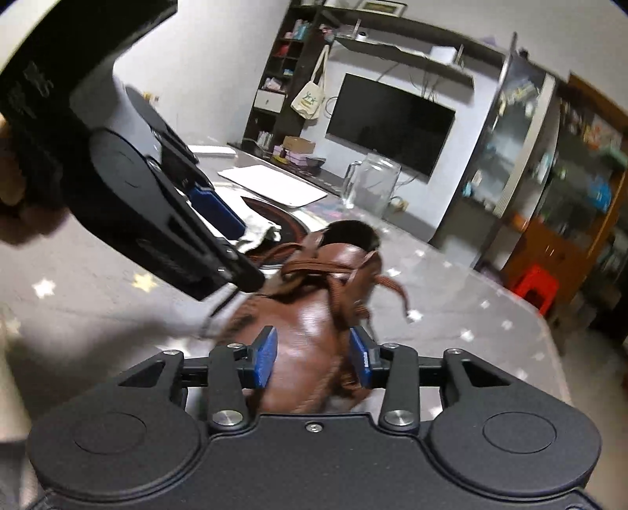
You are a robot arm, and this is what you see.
> Along the viewing direction, how far away is the spot at [177, 42] in m? Just the number.
1.52
> Along the viewing direction, how far away is the spot at [352, 153] in m? Just the number.
2.50
> Along the viewing direction, how far away is the spot at [532, 272] in m? Just the number.
1.68
> Along the viewing direction, how far away is the spot at [483, 201] in m? Just the number.
1.75
